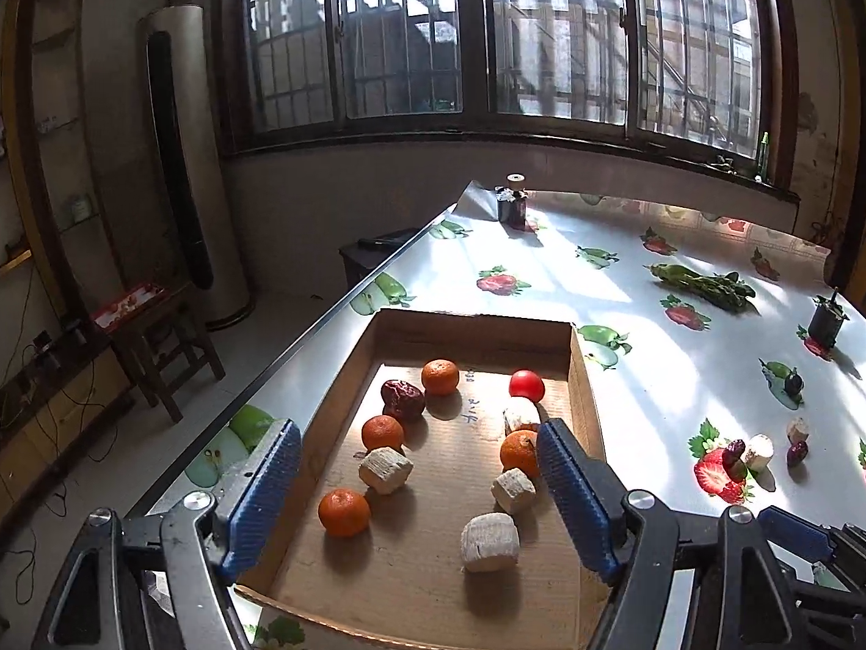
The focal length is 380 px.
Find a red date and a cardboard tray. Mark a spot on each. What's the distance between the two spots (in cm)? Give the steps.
Red date: pixel (402, 400), depth ~ 29.6 cm
Cardboard tray: pixel (471, 332), depth ~ 37.7 cm
Difference in the image plane ~ 8.3 cm
Depth difference = 37.7 - 29.6 = 8.1 cm
Total distance = sqrt(difference in the image plane**2 + depth difference**2) = sqrt(8.3**2 + 8.1**2) = 11.6 cm
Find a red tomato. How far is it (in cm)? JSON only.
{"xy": [527, 386], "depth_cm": 29.9}
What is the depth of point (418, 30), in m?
1.242
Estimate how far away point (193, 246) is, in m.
1.575
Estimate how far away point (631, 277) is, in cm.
50.8
